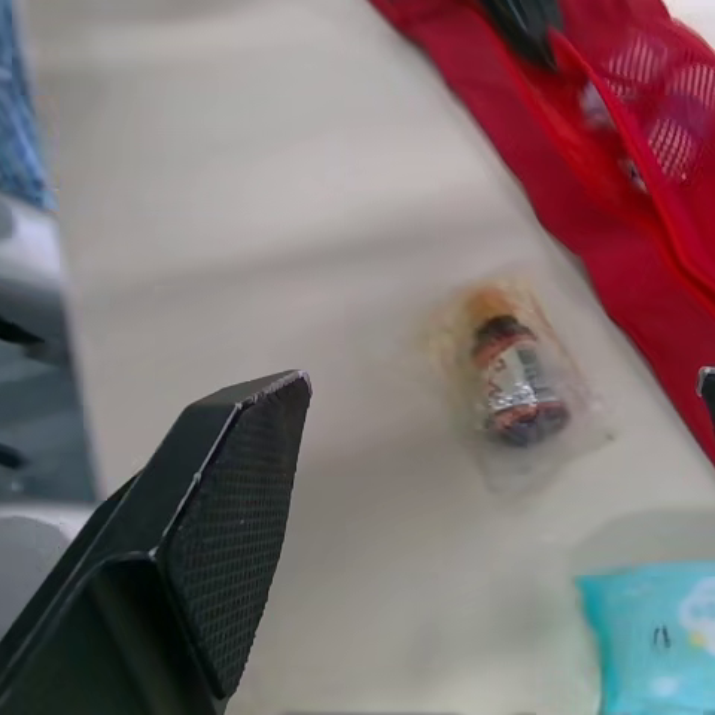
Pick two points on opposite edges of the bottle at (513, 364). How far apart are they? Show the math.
Physical size ≈ 2.6 cm
Opposite edges: (477, 380), (541, 352)
Apparent size = √((541 - 477)² + (380 - 352)²) = 70 px
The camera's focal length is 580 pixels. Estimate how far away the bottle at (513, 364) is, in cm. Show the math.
Depth = focal length · physical size / apparent size = 580 · 2.6 / 70 = 21.5 cm
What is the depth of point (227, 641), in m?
0.066
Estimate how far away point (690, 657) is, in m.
0.170
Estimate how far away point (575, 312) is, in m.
0.252
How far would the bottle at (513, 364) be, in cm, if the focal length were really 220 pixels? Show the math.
Depth = focal length · physical size / apparent size = 220 · 2.6 / 70 = 8.2 cm
